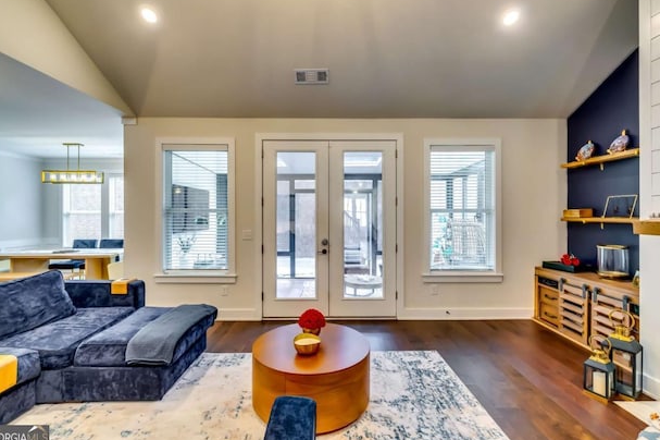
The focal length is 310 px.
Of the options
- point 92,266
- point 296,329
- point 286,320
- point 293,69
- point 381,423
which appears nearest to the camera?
point 381,423

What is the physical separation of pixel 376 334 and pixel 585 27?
3793 millimetres

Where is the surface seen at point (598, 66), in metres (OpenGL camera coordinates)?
(2.91, 1.66, -3.34)

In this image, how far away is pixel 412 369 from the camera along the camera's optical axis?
276 cm

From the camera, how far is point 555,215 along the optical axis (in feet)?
13.4

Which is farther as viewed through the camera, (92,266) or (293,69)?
(92,266)

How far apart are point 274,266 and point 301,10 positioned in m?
2.88

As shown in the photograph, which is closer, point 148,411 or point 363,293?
point 148,411

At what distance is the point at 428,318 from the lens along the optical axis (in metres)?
4.11

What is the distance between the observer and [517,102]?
383 centimetres

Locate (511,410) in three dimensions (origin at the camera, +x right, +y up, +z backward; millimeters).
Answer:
(1285, -1343, -2217)

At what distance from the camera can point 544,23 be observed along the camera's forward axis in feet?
9.74

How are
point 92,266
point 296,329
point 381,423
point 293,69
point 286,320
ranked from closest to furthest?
point 381,423, point 296,329, point 293,69, point 286,320, point 92,266

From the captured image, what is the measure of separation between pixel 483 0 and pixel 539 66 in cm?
113

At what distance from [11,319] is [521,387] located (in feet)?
13.3

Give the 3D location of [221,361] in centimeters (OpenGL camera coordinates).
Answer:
(-102, -132, -292)

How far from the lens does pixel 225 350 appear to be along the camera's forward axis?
3.19 meters

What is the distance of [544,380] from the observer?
2613 mm

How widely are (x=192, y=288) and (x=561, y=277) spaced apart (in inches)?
177

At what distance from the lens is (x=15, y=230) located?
6.37m

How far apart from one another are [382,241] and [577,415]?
2.44 meters

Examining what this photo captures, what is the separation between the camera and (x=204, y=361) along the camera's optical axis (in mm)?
2903

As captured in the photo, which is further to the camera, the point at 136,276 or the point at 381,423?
the point at 136,276
